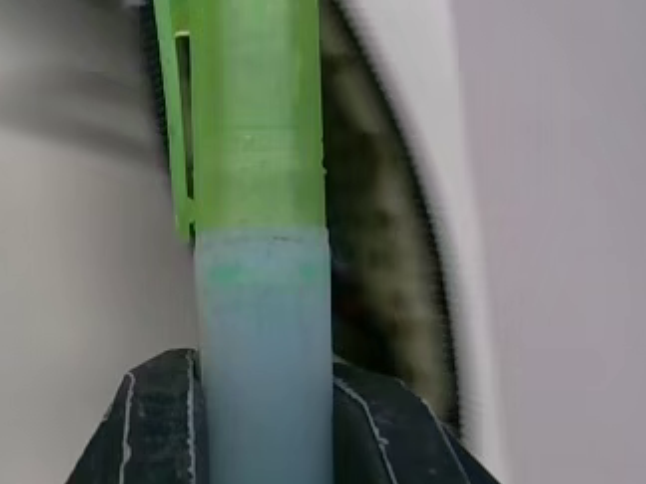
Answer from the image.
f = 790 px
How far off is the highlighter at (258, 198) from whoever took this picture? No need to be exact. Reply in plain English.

Somewhere near 9 cm.

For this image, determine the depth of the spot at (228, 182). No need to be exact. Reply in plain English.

The spot at (228, 182) sits about 9 cm away.

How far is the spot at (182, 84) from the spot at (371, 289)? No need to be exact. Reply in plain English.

approx 8 cm

